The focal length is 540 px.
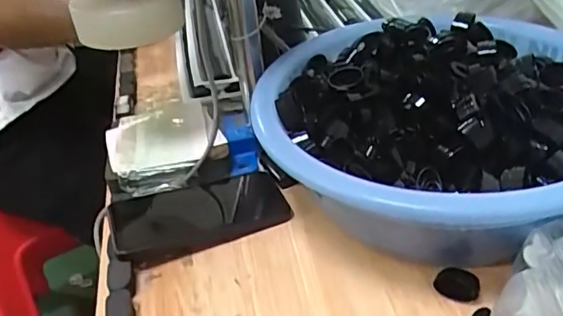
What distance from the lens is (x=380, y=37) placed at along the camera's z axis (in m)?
0.639

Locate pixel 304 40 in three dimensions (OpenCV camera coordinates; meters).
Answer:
(0.027, -0.137, 0.623)

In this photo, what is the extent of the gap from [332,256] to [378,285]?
59 millimetres

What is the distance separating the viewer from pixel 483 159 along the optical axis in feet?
1.517

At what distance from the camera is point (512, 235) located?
0.397 metres

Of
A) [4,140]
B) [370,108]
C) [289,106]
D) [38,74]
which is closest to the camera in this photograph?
[289,106]

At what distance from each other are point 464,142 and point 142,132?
0.356 m

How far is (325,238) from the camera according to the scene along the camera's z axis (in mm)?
510

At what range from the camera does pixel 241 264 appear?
19.00 inches

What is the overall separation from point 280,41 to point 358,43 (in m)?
0.092

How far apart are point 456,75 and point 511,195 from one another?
231mm

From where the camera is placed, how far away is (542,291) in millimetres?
274

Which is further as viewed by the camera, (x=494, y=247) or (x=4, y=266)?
(x=4, y=266)

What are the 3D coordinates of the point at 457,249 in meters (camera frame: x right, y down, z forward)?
(0.140, 0.073, 0.422)

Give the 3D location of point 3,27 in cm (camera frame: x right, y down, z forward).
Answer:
(-31.7, -15.0, 63.4)

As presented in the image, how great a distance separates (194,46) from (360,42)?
0.309 m

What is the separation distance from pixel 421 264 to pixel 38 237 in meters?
0.728

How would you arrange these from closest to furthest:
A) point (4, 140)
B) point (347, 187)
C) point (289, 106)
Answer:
point (347, 187)
point (289, 106)
point (4, 140)

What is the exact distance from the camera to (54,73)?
2.819 ft

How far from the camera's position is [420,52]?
1.906 ft

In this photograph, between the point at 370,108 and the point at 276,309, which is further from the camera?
the point at 370,108

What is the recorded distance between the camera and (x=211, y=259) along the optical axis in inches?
19.40

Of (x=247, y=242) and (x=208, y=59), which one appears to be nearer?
(x=247, y=242)
